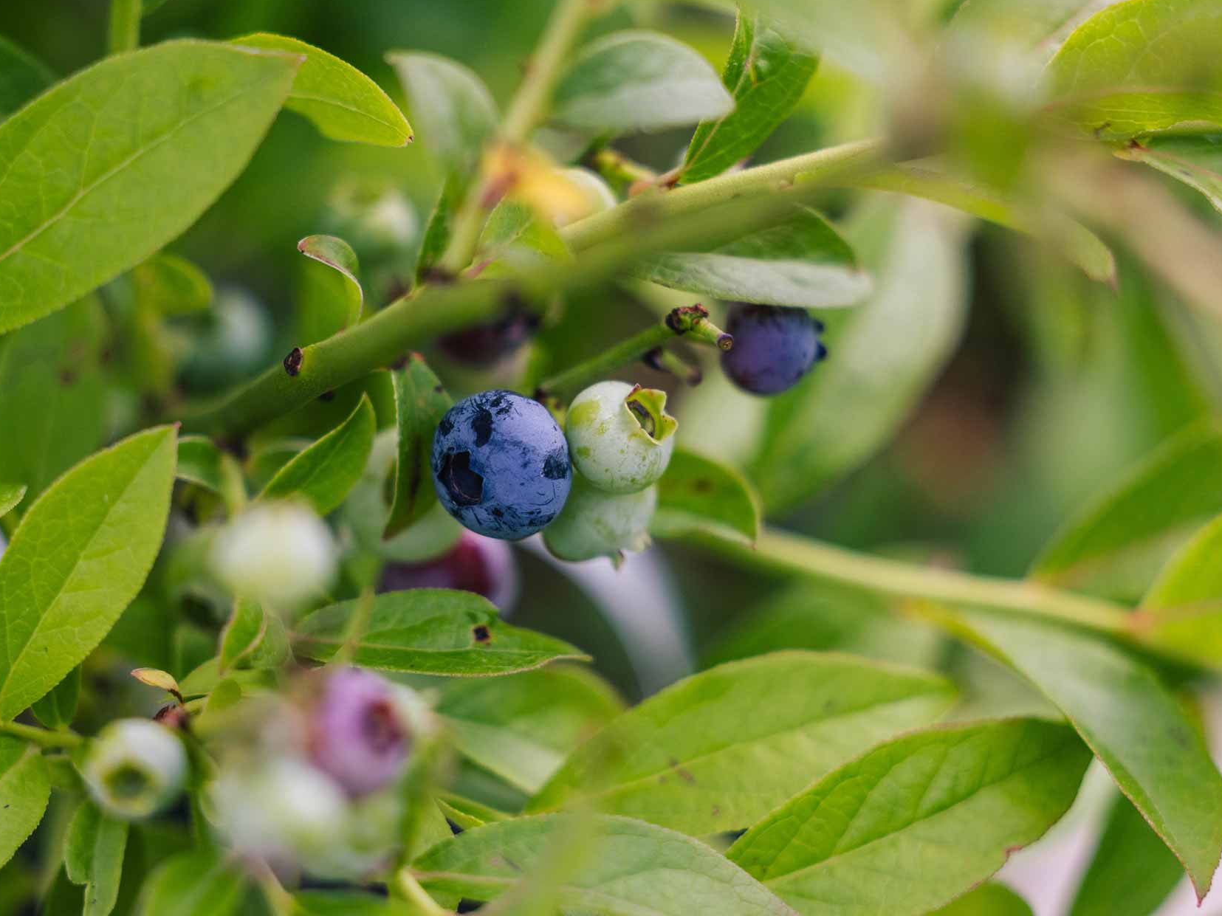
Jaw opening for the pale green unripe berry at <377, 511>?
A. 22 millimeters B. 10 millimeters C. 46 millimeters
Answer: B
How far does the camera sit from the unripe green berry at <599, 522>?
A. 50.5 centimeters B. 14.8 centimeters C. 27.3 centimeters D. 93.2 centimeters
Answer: B
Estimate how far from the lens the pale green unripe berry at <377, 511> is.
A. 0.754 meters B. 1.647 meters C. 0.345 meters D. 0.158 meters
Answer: D
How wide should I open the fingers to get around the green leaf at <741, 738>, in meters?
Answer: 0.015 meters
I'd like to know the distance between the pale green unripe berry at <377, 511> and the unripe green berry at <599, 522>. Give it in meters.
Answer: 0.022 meters
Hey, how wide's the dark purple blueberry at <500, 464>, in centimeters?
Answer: 1.2 centimeters
